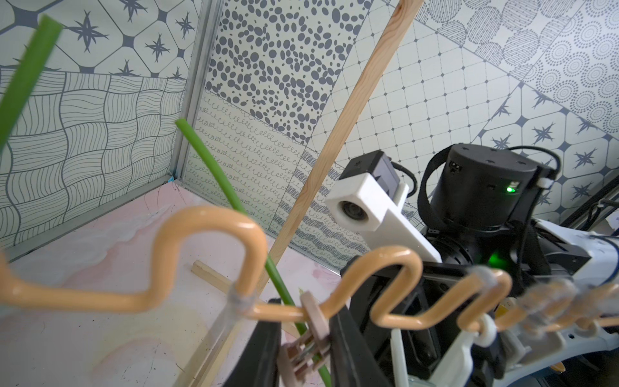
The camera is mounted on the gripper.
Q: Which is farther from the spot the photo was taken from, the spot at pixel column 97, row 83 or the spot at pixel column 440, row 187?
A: My answer is the spot at pixel column 97, row 83.
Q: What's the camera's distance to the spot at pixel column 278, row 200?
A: The depth is 0.69 m.
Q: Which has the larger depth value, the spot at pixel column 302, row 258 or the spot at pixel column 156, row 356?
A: That would be the spot at pixel column 302, row 258.
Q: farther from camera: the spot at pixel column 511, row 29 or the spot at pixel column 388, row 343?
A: I'd go with the spot at pixel column 511, row 29.
